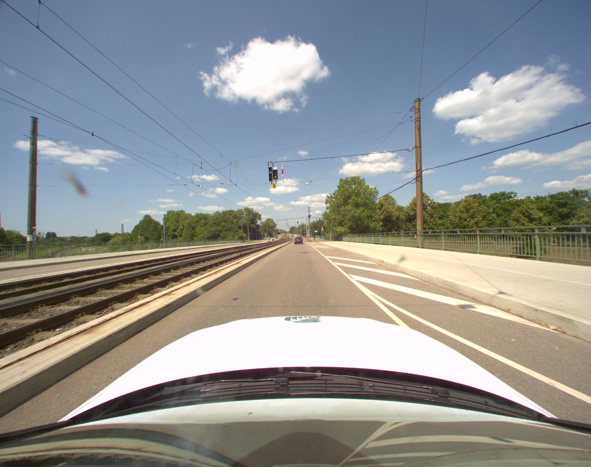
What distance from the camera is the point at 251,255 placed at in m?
14.7

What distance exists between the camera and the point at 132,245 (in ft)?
90.9

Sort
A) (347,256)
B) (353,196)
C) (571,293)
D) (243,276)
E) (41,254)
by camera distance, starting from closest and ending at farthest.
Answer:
(571,293) → (243,276) → (347,256) → (41,254) → (353,196)

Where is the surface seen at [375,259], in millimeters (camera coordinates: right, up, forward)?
(4043, -1425, 11811)

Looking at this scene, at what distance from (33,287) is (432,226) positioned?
2283 inches

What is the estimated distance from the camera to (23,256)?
16871mm

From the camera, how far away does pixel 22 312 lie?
170 inches

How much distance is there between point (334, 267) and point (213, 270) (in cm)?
512

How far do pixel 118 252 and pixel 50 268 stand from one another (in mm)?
12341

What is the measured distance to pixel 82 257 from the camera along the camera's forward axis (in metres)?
18.7

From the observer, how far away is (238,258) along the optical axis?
1377 cm

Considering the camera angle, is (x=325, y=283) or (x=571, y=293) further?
(x=325, y=283)

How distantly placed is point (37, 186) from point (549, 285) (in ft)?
98.1

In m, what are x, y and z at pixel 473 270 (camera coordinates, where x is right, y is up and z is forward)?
(5.33, -1.17, 6.76)

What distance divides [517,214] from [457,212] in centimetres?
1866

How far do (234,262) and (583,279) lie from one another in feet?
36.9

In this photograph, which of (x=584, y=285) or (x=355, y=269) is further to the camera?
(x=355, y=269)

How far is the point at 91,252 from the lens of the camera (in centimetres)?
2248

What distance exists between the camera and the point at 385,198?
194ft

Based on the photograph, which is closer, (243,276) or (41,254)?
(243,276)

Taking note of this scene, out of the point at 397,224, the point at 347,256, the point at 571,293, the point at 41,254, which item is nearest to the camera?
the point at 571,293

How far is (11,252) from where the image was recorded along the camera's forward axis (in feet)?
52.9

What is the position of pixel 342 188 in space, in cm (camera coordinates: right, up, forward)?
(942, 948, 4813)
